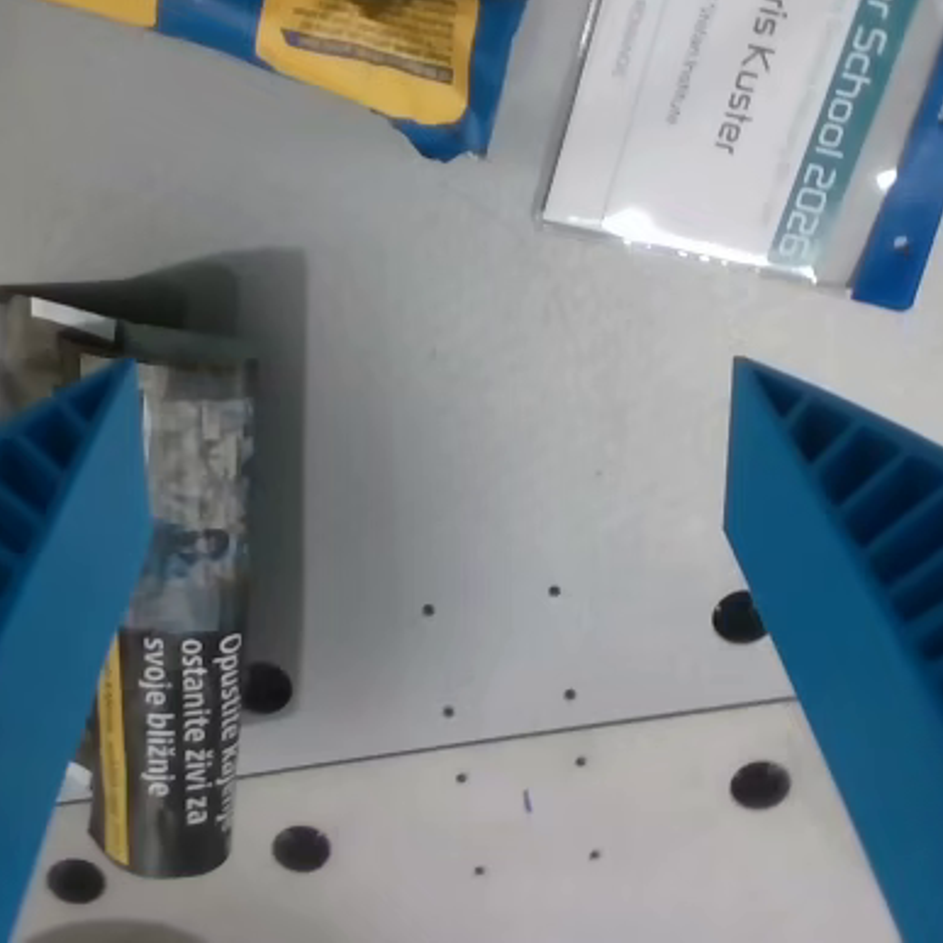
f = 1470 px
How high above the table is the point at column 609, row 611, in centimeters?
approx. 0.0 centimeters
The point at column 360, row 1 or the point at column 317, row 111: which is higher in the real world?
the point at column 360, row 1
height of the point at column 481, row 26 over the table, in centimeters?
approx. 2.2 centimeters
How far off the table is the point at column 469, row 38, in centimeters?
approx. 2.4 centimeters
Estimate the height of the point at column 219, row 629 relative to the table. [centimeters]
approx. 3.6 centimeters
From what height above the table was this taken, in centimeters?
approx. 35.1 centimeters
